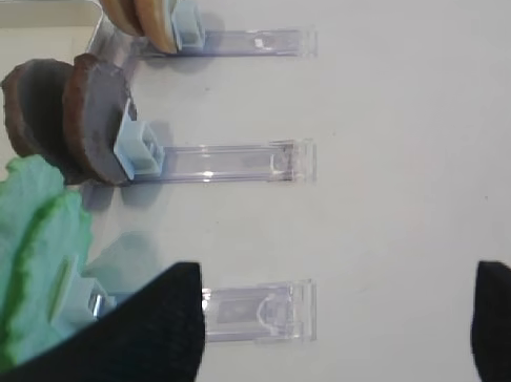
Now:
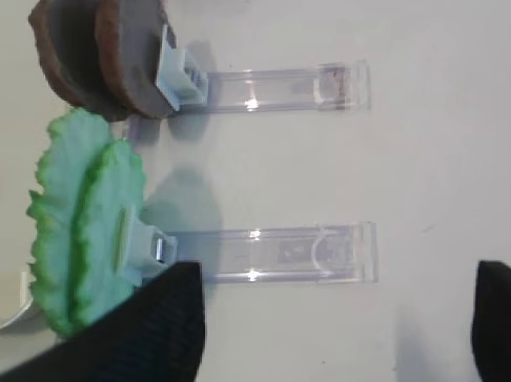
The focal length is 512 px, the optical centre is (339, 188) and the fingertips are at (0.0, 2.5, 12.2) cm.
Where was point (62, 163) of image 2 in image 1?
[16, 196]
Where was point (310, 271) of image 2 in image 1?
[252, 329]
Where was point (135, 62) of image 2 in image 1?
[96, 127]
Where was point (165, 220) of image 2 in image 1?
[106, 283]
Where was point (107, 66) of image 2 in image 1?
[70, 126]
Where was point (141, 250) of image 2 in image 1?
[79, 301]
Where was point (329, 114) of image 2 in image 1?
[277, 185]
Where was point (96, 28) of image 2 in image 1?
[63, 94]
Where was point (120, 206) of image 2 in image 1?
[64, 256]
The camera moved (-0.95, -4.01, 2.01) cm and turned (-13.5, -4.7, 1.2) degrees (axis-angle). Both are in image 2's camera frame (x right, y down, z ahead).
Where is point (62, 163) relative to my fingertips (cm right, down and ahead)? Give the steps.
Same point in image 1: (16, 196)
Lens distortion: small
Corrected for the turn = (16, 196) rotated by (13.5, 4.7, -1.2) degrees = (65, 82)
Parallax in y = 82 - 163 = -81 px
Pixels from centre = 82 - 188 = -106 px
Depth = (focal length × move down - pixels from centre × move ahead) / parallax = (512 × (-4.01) - (-106) × 2.01) / (-81) = (-2053.12 - (-213.06)) / (-81) = -1840.06 / (-81) = 22.7 cm
Right of the camera ≈ -12.1 cm
Down from the camera ≈ -1.1 cm
From the fingertips = (right, down, depth) - fingertips = (-12.1, -1.1, 22.7) - (0.0, 2.5, 12.2) = (-12.1, -3.6, 10.5) cm
Between the fingers? no
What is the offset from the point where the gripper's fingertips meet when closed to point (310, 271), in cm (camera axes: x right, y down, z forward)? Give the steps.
Same point in image 1: (252, 329)
Lens distortion: small
Corrected for the turn = (252, 329) rotated by (13.5, 4.7, -1.2) degrees = (299, 205)
Parallax in y = 205 - 271 = -66 px
Pixels from centre = 205 - 188 = 17 px
Depth = (focal length × move down - pixels from centre × move ahead) / parallax = (512 × (-4.01) - 17 × 2.01) / (-66) = (-2053.12 - 34.17) / (-66) = -2087.29 / (-66) = 31.6 cm
Right of the camera = (x - centre x) × depth / focal length = (310 - 339) × 31.6 / 512 = -1.8 cm
Down from the camera = (y - centre y) × depth / focal length = (271 - 188) × 31.6 / 512 = 5.1 cm
From the fingertips = (right, down, depth) - fingertips = (-1.8, 5.1, 31.6) - (0.0, 2.5, 12.2) = (-1.8, 2.6, 19.4) cm
Between the fingers? no
